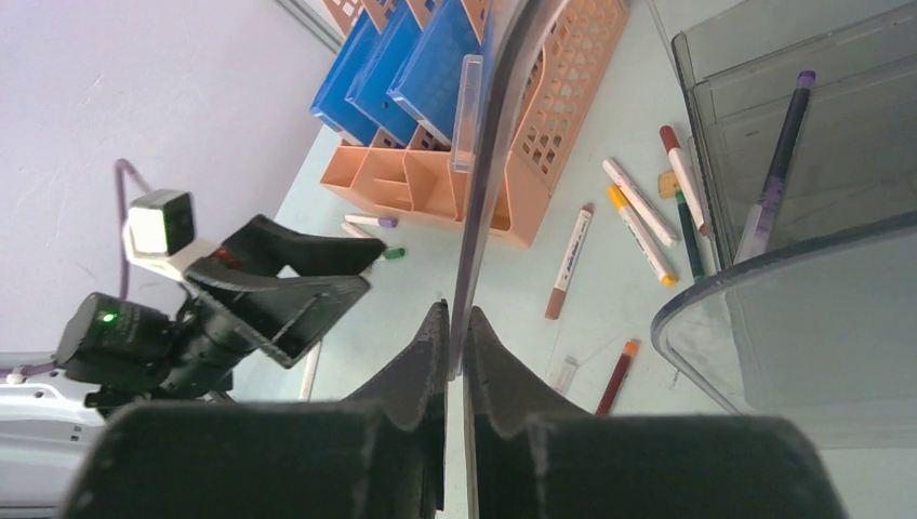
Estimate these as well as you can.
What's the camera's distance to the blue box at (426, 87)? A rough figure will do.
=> 51 cm
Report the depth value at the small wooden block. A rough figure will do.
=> 44 cm
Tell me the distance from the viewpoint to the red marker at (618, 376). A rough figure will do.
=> 40 cm
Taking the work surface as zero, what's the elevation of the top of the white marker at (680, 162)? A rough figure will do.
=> 2 cm
